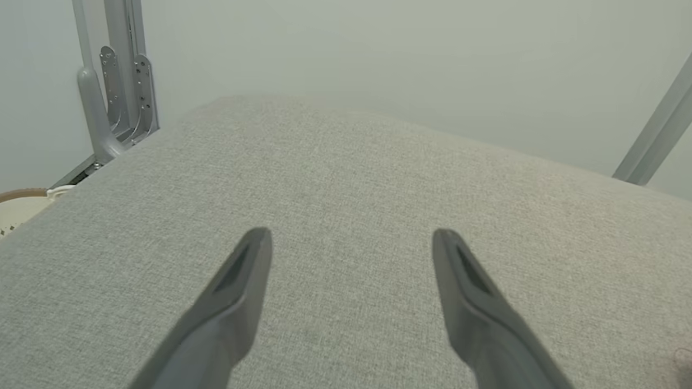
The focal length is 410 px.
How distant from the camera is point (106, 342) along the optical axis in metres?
0.192

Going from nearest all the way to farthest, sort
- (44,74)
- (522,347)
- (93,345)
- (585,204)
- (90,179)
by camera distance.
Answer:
1. (522,347)
2. (93,345)
3. (90,179)
4. (585,204)
5. (44,74)

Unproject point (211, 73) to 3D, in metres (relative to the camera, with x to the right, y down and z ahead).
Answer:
(-0.273, -0.245, 0.822)

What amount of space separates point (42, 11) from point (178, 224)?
54.5cm

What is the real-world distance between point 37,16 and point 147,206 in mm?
505

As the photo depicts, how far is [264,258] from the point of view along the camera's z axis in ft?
0.315

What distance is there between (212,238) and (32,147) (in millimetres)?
542

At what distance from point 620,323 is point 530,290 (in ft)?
0.193

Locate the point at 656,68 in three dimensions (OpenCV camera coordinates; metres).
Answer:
(0.502, -0.204, 0.655)

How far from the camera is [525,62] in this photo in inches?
27.27

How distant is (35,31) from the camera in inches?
22.82

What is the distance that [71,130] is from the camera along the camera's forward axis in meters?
0.696

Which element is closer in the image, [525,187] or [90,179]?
[90,179]

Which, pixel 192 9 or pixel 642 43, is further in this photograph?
pixel 192 9

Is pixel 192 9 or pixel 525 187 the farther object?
pixel 192 9

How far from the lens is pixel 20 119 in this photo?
0.576m

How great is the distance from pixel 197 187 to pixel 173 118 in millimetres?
666

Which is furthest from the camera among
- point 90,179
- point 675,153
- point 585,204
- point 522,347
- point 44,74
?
point 675,153

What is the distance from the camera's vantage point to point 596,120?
715 millimetres

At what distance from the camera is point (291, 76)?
791 mm

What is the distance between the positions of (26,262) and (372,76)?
63.6cm

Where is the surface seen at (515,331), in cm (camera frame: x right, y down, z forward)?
(3.0, 2.4, 7.1)

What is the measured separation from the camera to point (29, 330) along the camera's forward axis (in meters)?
0.192
